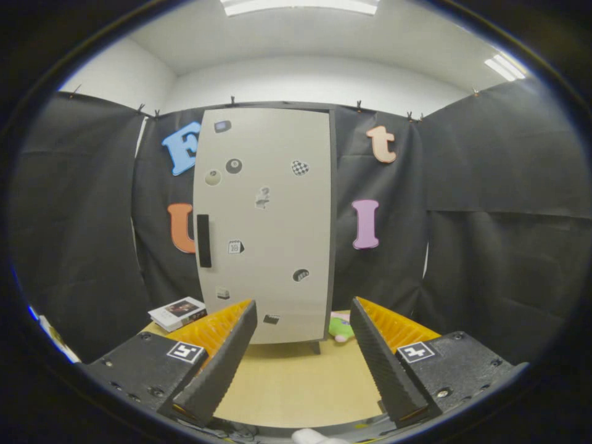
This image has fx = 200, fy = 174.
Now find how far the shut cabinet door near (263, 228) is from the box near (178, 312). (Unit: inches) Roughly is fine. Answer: Just about 25 inches.
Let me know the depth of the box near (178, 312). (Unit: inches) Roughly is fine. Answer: That's 25 inches.
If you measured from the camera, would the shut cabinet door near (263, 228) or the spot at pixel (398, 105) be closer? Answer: The closer one is the shut cabinet door near (263, 228).
